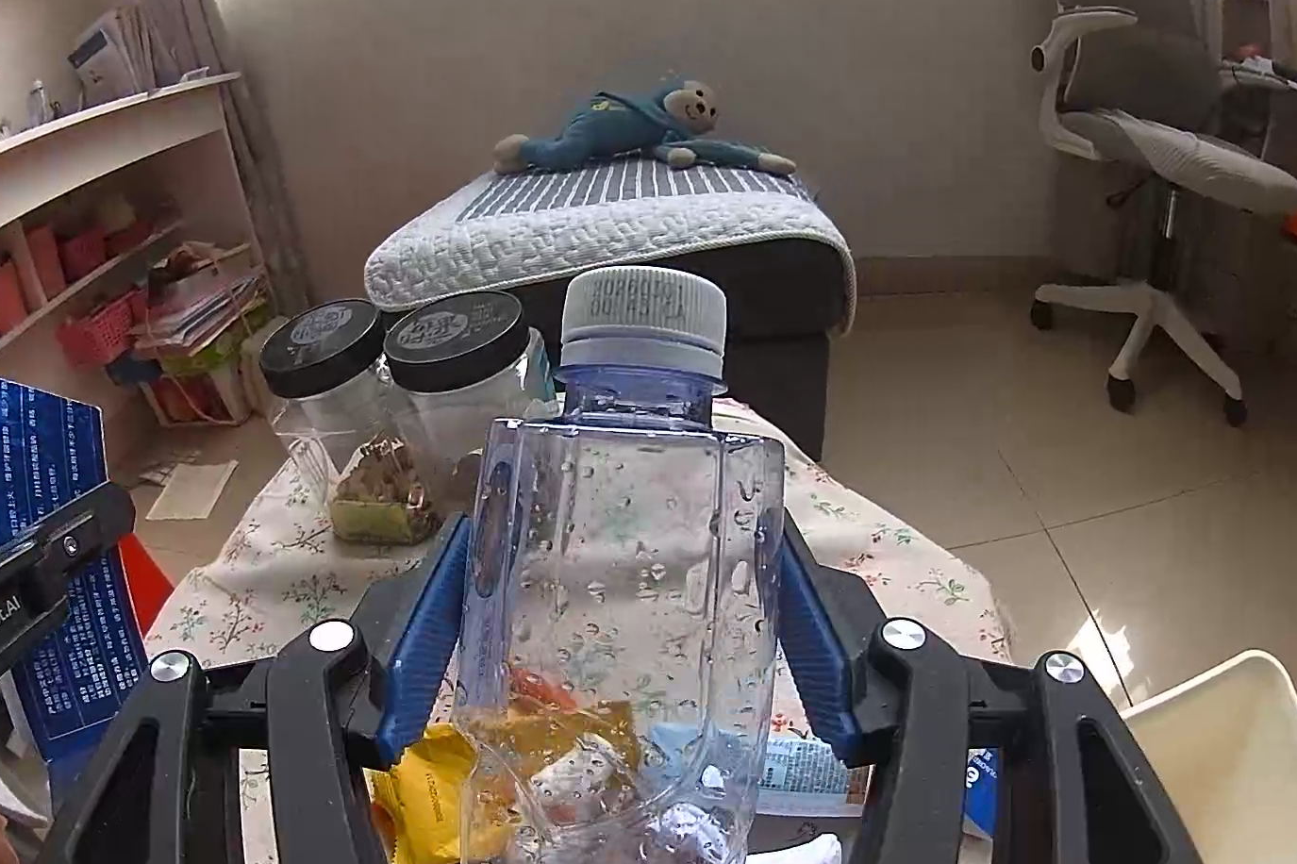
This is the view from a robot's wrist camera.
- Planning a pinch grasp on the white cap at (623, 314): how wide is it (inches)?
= 0.7
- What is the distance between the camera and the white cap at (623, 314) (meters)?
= 0.106
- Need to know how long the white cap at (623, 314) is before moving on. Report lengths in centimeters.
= 3.1
